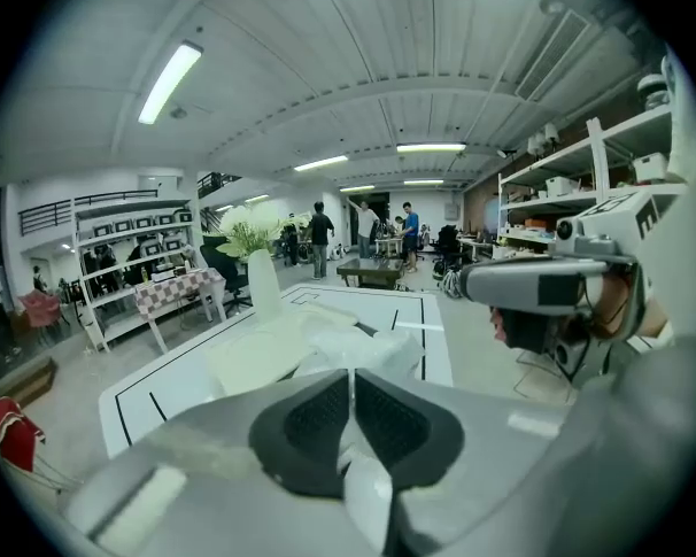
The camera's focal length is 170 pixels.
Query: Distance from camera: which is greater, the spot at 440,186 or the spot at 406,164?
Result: The spot at 440,186
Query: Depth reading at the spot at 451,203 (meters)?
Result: ~4.43 m
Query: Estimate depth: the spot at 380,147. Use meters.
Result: ~3.04 m
